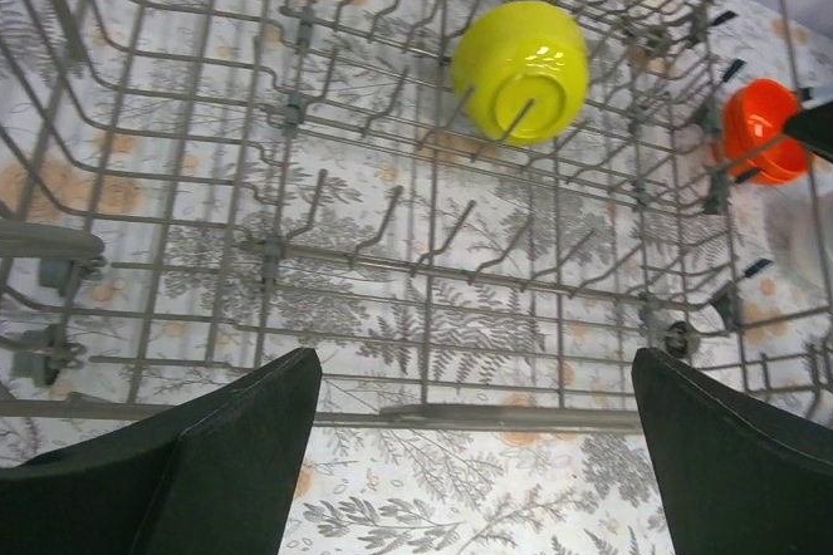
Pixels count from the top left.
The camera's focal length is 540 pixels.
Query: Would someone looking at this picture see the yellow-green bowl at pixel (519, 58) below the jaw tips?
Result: No.
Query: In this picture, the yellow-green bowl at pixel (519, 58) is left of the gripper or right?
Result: Should be right.
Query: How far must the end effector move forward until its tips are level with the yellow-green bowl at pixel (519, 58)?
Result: 28.9 centimeters along the approach axis.
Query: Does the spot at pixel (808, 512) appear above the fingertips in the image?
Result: No.
